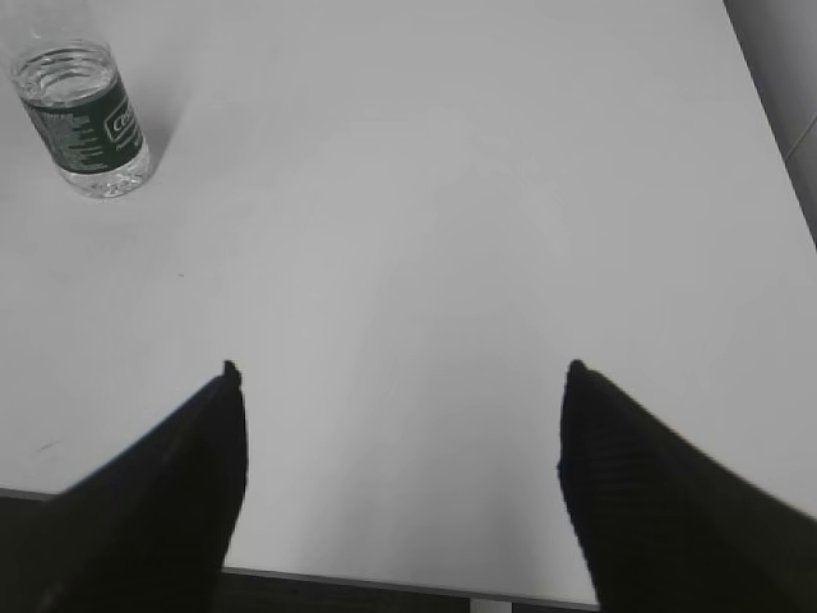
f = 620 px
Taken left-right from the claw, the bottle near (55, 54) is located 18.8 centimeters to the left.
The distance between the lens and the bottle near (55, 54) is 35.0 centimeters.
